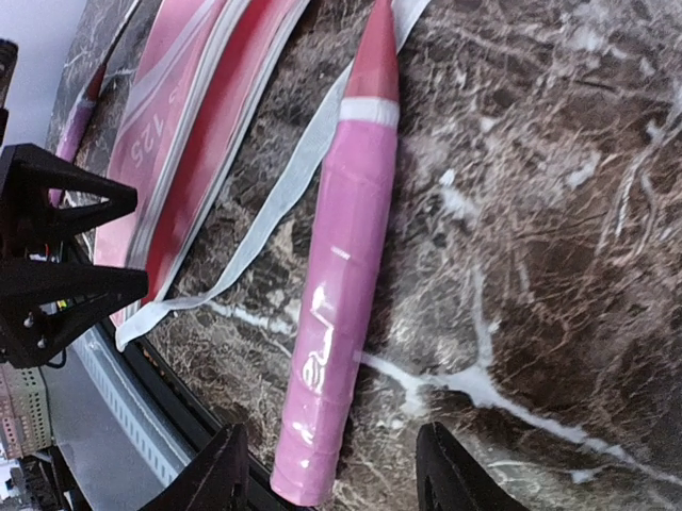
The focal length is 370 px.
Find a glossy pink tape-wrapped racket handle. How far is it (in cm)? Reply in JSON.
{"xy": [358, 169], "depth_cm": 12.2}
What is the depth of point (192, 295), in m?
0.211
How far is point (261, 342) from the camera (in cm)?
17.9
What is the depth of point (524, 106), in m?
0.107
